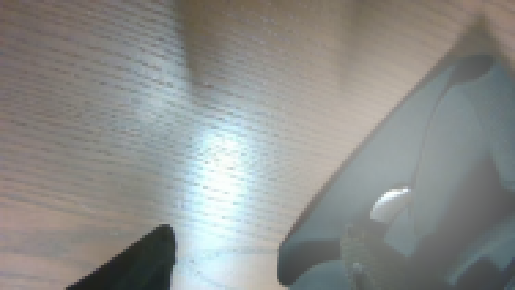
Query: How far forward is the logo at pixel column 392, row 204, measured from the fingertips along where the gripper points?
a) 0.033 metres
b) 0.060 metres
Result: b
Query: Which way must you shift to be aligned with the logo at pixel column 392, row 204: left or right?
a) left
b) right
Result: b
